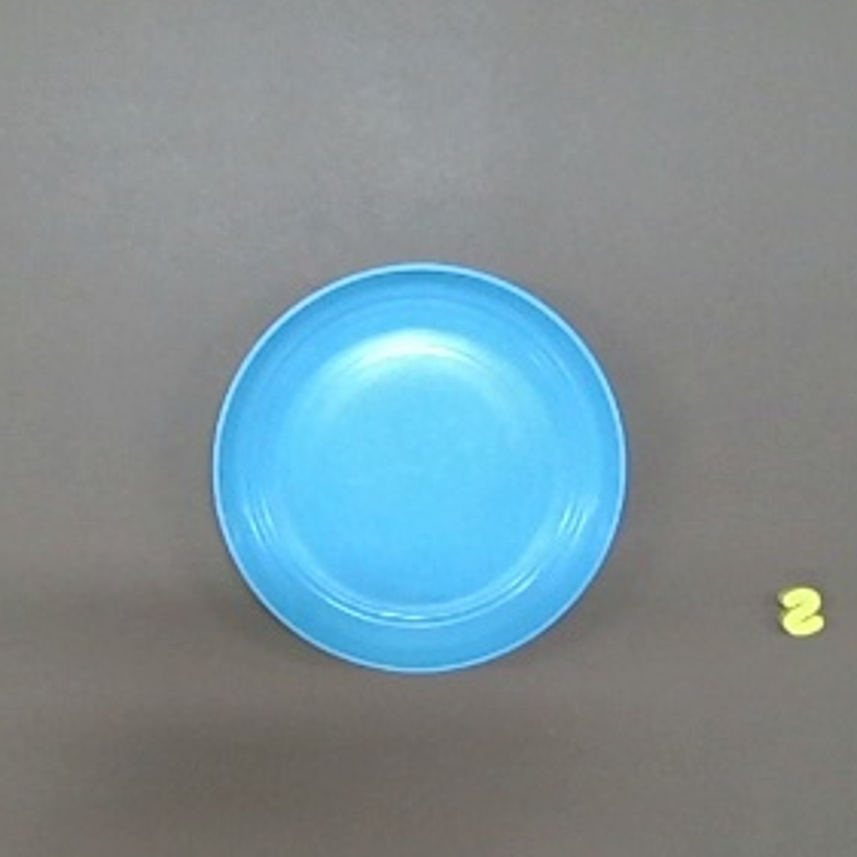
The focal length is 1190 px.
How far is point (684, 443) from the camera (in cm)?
59.0
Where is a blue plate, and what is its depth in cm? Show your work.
Position in the image: (419, 455)
Edge pixels: (215, 469), (623, 469)
Size in pixels = 623 − 215 = 408 px
Real size ≈ 19.6 cm
Distance = focal length × real size / size in pixels = 1190 × 19.6 / 408 = 57.2 cm
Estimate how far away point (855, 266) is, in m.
0.576
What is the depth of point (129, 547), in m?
0.599
